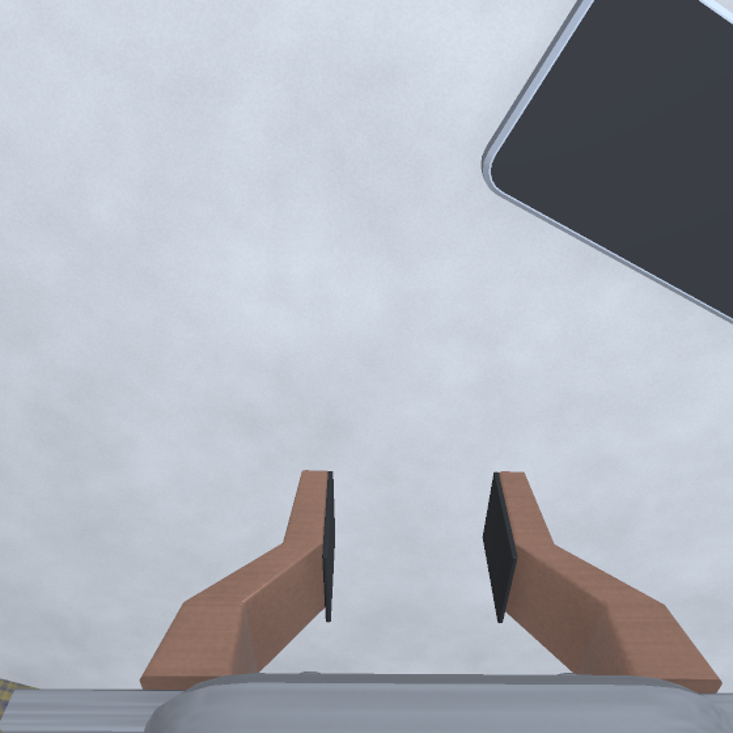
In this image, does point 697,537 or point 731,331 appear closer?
point 731,331

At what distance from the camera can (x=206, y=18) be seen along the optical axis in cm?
17.4

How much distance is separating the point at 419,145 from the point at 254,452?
0.138m

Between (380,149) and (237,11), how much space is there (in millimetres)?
53

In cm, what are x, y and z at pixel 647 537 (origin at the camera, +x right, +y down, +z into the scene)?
(12.5, 7.6, 28.7)

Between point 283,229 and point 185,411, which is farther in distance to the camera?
point 185,411

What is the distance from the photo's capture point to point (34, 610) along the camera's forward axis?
1.077 feet

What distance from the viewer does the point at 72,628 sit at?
33.7 cm

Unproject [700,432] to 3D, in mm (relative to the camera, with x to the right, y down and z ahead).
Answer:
(131, 26, 252)

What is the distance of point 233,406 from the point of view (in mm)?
250

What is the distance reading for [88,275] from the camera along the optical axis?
0.219 m

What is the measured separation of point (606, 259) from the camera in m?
0.211

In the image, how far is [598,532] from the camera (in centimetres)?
28.6

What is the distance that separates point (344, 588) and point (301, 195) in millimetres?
196

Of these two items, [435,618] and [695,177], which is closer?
[695,177]

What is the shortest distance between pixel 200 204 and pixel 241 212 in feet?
0.042

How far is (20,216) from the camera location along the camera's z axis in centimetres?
20.7
